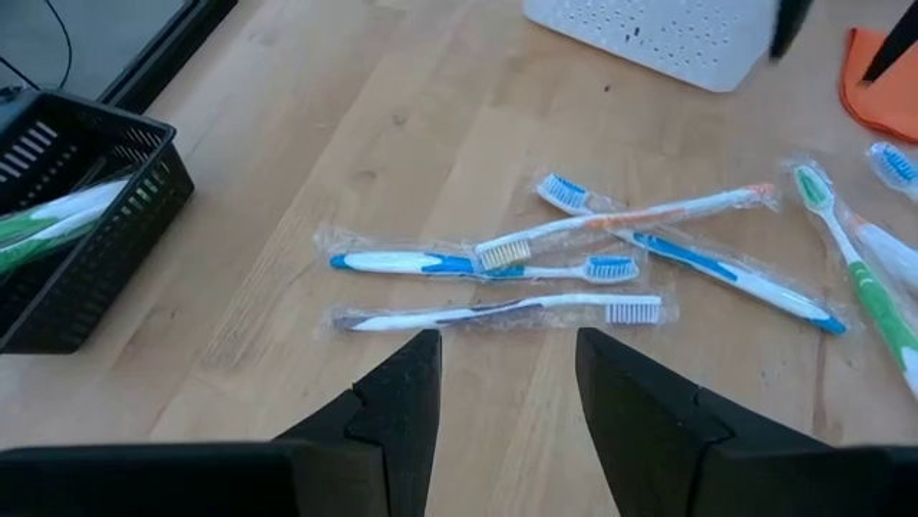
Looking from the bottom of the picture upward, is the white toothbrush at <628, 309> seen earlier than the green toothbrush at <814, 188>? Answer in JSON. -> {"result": "yes"}
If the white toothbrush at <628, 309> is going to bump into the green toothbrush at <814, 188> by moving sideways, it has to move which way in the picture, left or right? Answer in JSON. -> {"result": "right"}
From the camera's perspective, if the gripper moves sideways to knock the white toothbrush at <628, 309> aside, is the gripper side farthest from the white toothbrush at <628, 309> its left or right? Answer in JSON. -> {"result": "left"}
